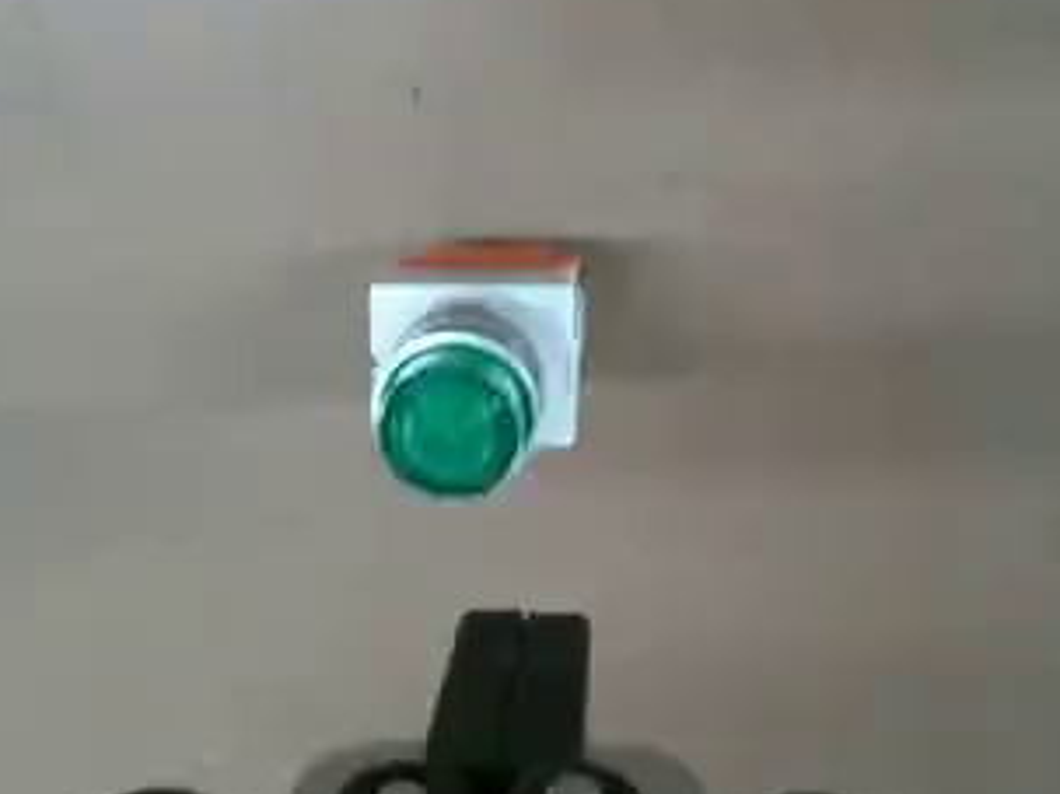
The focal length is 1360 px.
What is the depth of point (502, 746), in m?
0.122
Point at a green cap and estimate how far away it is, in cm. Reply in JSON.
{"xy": [460, 403], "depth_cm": 21.3}
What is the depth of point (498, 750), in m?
0.121
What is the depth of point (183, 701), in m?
0.303
